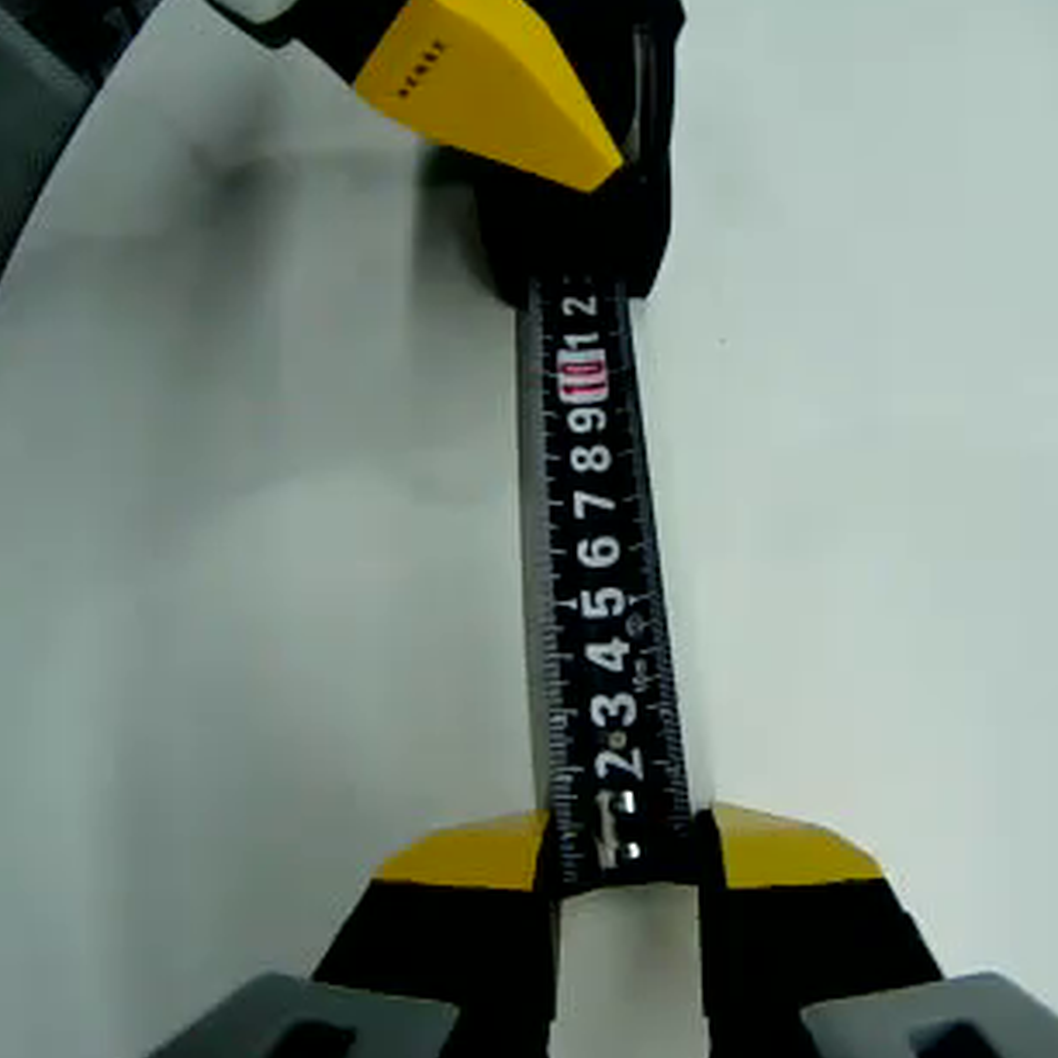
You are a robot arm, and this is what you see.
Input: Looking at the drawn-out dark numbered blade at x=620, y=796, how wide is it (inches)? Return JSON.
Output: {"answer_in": 0.8}
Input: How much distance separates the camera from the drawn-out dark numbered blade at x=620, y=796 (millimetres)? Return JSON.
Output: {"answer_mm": 112}
